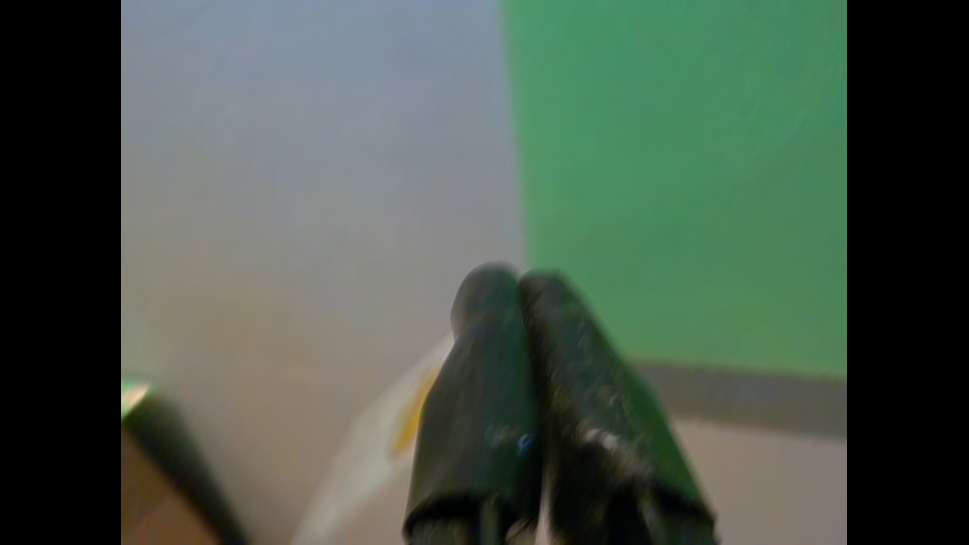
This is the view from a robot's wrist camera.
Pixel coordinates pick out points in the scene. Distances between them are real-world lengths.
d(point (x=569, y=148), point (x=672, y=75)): 4.6 cm
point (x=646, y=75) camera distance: 17.2 cm
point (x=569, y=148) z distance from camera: 19.1 cm
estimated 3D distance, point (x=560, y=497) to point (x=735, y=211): 15.6 cm
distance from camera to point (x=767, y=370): 20.7 cm
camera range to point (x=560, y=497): 6.2 cm
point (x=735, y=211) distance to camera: 17.9 cm
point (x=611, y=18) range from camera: 16.9 cm
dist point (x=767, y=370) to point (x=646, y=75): 14.1 cm
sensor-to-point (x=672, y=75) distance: 16.9 cm
